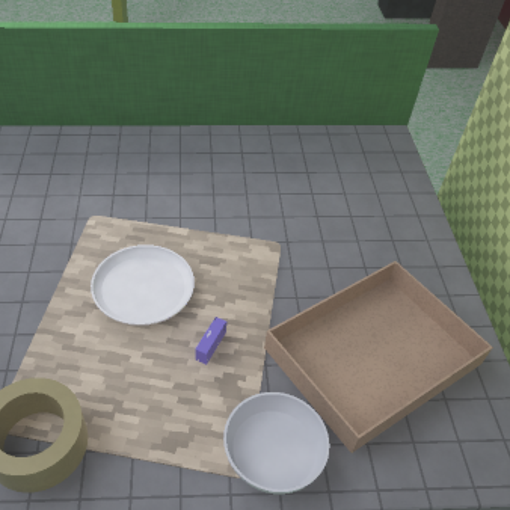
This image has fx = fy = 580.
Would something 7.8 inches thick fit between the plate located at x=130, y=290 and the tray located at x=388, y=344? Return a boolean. false
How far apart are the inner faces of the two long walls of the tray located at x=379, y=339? around 6.5 inches
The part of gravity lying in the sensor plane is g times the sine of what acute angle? around 43°
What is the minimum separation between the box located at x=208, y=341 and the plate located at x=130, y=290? around 1.9 inches
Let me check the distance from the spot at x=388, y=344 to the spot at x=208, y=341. around 9.4 inches
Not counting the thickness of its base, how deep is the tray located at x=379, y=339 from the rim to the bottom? around 1.4 inches
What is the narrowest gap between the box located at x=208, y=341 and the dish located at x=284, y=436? around 3.1 inches
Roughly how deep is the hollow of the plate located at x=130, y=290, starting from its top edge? around 0.4 inches
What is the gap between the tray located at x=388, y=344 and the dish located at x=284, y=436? around 0.6 inches
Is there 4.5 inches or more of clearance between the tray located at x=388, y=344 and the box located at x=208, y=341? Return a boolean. false
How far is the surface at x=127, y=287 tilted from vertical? around 90°
